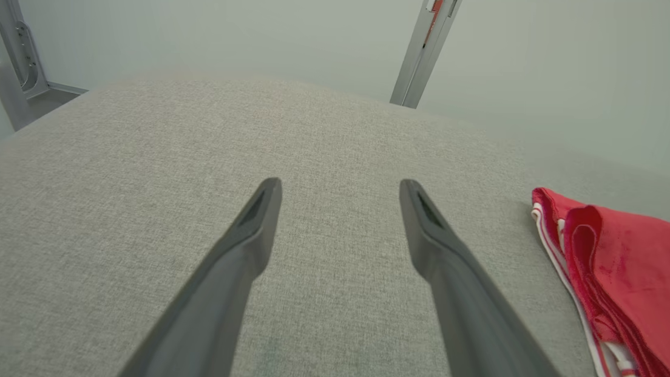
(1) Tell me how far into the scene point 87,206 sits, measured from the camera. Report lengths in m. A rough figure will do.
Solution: 0.20
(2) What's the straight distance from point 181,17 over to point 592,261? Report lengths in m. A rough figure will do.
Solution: 0.85
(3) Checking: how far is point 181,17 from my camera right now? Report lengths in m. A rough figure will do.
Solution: 0.66
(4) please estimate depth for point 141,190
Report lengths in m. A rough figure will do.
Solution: 0.21
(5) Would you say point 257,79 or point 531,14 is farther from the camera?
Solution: point 531,14
